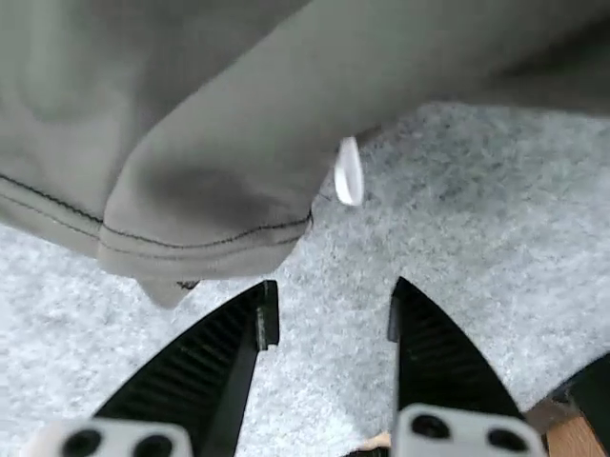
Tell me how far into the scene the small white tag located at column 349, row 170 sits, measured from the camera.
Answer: The camera is 5.7 inches from the small white tag located at column 349, row 170.
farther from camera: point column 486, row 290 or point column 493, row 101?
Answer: Point column 486, row 290, I'd say.
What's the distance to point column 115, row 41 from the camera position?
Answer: It's 4.6 inches away.
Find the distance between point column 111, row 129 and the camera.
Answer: 5.2 inches from the camera.
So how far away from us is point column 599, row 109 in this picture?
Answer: 5.5 inches, roughly.
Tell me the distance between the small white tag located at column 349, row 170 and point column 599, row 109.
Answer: roughly 3.2 inches
